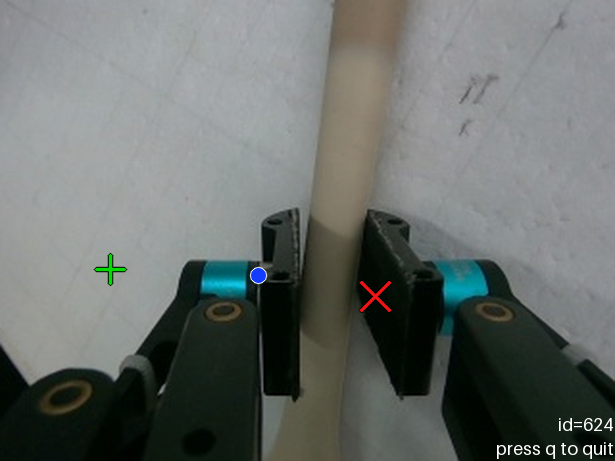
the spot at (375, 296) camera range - 83 mm.
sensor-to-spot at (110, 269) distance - 145 mm.
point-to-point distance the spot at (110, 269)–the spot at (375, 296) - 104 mm.
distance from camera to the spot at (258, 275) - 78 mm.
